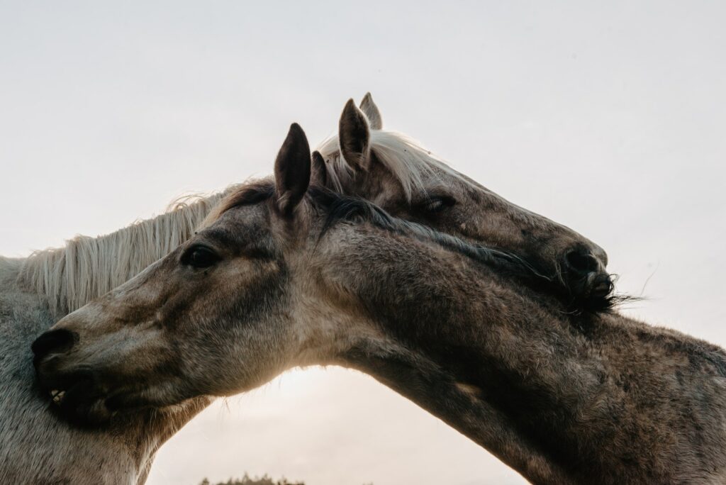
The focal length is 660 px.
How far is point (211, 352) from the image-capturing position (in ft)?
14.5

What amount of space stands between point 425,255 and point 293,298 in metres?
0.95

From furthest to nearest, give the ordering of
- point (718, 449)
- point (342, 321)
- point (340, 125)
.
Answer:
point (340, 125) → point (342, 321) → point (718, 449)

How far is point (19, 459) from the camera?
4059mm

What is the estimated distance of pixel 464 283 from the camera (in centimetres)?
423

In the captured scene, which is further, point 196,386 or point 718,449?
point 196,386

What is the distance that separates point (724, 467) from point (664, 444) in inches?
13.7

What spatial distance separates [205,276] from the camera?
453 centimetres

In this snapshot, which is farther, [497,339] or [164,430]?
[164,430]

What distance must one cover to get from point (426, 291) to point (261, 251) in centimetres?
120

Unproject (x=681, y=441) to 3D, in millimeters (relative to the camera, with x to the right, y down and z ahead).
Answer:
(1811, 1130, 3738)

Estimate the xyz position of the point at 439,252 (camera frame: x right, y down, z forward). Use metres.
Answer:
(0.52, 0.06, 4.41)

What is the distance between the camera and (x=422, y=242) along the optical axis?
4.50m

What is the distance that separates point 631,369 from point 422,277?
1.37 meters

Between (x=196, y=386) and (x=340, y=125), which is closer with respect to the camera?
(x=196, y=386)

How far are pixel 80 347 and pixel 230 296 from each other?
100cm

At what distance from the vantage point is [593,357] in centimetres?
400

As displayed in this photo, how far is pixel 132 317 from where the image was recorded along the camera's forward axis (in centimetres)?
438

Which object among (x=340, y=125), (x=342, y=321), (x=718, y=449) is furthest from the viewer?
(x=340, y=125)

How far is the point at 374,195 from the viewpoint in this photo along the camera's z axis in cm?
598

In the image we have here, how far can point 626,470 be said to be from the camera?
3.70 meters

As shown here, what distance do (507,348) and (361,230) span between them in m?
1.27

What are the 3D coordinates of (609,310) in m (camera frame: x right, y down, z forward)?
(1.64, 0.45, 4.38)
